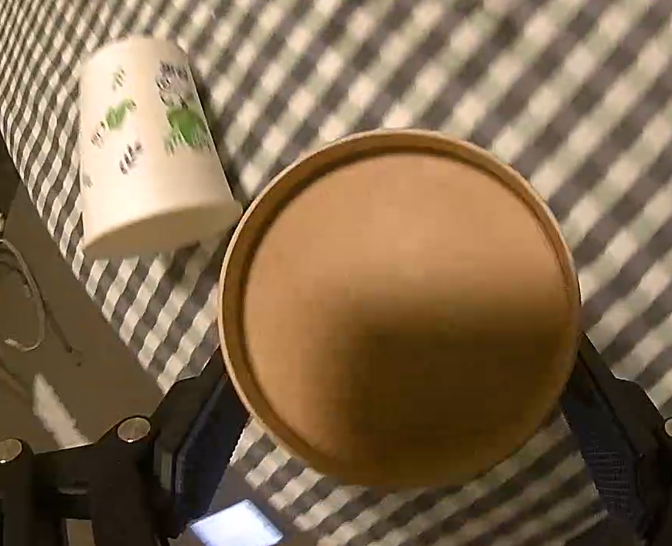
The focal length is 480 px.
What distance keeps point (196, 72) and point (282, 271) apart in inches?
6.24

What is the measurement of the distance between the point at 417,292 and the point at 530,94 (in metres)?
0.105

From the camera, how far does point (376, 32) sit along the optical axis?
16.6 cm

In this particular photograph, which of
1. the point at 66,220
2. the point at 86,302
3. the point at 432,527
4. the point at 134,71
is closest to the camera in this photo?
the point at 134,71

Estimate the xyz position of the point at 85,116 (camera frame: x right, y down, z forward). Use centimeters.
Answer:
(-10.5, -5.9, 16.9)

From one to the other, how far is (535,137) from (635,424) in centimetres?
11.3

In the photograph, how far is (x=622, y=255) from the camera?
14.8cm

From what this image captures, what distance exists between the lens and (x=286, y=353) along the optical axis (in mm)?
93

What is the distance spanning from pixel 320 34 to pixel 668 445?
0.182 meters

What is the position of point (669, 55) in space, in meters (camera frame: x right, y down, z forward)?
(0.114, -0.073, 0.122)

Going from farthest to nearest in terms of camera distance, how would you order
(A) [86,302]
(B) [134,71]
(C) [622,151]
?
1. (A) [86,302]
2. (B) [134,71]
3. (C) [622,151]

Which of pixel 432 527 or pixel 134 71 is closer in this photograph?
pixel 134 71

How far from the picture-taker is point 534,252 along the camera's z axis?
0.081 metres

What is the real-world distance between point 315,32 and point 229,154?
67 mm

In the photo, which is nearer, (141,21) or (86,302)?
(141,21)

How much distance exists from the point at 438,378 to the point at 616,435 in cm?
3.5

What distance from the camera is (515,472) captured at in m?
0.187

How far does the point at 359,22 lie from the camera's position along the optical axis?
0.551ft

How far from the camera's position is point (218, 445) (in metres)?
0.091

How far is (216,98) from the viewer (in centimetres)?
20.5

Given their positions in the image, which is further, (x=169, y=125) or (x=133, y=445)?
(x=169, y=125)

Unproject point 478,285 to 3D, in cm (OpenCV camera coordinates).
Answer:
(2.5, 0.3, 8.2)

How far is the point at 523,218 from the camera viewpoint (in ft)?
0.268
